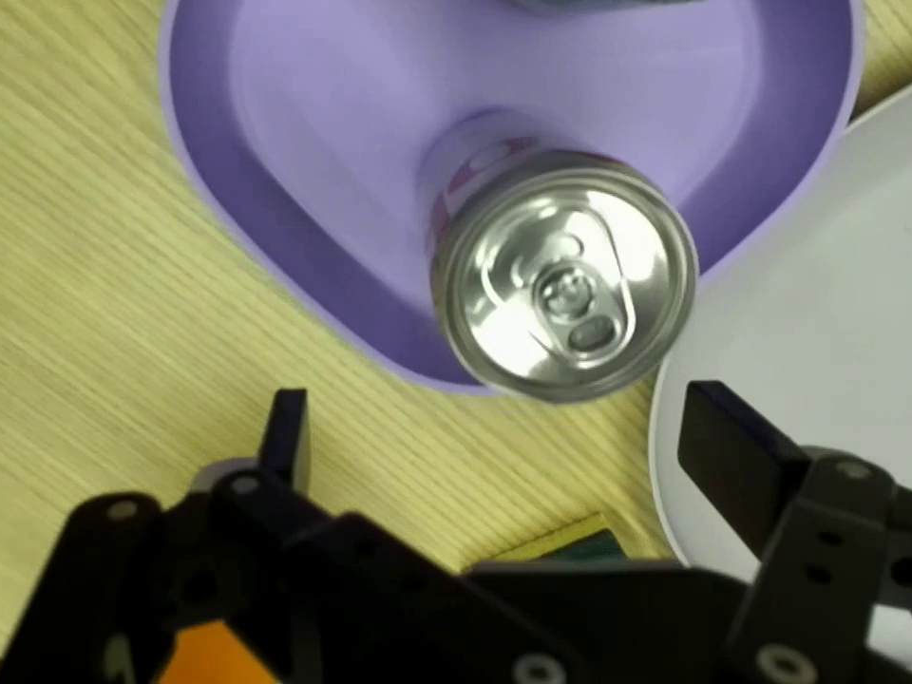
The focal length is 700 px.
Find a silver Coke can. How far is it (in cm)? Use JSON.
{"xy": [563, 253], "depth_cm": 16.0}
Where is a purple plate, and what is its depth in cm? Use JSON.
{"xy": [314, 88], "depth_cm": 23.5}
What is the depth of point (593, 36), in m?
0.23
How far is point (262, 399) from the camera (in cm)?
28.4
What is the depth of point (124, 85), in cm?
23.7
